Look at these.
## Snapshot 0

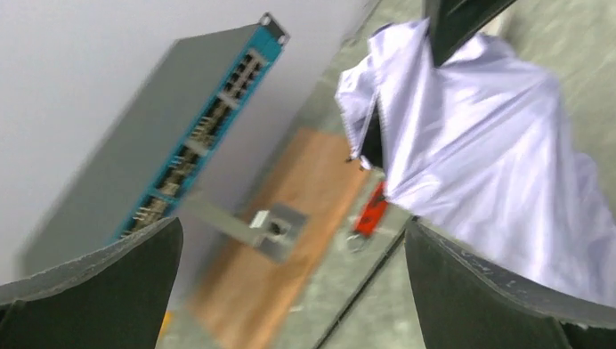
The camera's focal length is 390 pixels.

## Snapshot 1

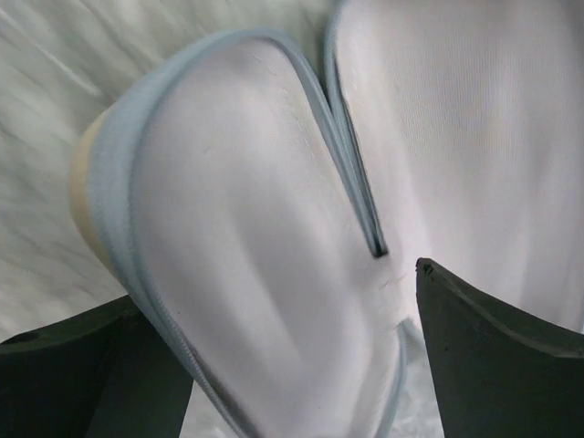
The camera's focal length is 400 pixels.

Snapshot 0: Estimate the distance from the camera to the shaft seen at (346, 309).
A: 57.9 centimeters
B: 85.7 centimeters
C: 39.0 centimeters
A
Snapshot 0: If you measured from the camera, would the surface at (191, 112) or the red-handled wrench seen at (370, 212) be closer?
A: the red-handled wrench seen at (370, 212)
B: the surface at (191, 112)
B
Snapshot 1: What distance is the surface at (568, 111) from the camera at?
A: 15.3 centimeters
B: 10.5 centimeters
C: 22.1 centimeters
A
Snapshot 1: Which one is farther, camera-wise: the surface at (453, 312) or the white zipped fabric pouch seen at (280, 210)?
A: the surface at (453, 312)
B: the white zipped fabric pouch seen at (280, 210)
B
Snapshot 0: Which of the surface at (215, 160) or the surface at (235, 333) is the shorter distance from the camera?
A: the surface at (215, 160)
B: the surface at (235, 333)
B
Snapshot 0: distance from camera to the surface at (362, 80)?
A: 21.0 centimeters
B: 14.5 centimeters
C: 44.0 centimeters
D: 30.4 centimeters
D
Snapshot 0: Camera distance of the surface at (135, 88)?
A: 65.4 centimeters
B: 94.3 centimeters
A
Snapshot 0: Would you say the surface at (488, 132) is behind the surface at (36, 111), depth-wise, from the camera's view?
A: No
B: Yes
A
